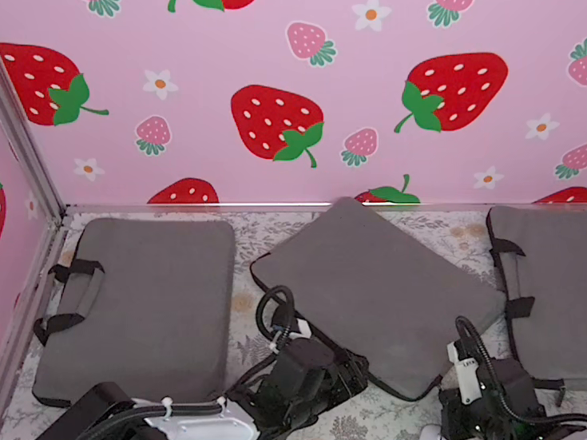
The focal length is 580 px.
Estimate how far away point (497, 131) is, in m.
1.127
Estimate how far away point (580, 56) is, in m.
1.019
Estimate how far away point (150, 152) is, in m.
1.163
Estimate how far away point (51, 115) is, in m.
1.099
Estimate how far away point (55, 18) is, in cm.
95.5
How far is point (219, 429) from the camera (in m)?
0.604
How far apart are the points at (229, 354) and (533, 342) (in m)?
0.525
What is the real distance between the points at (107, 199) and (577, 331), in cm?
96.3
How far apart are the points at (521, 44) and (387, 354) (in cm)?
58.0
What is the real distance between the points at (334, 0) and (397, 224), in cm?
46.3
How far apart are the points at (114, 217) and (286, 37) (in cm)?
51.7
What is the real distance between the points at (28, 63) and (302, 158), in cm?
52.1
